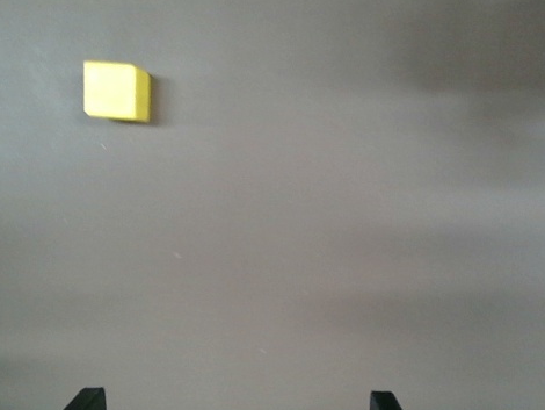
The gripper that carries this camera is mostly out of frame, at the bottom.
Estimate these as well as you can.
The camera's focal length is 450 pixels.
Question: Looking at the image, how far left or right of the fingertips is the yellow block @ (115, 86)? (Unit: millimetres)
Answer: 136 left

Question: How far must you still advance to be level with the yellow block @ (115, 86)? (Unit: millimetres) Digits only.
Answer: 286

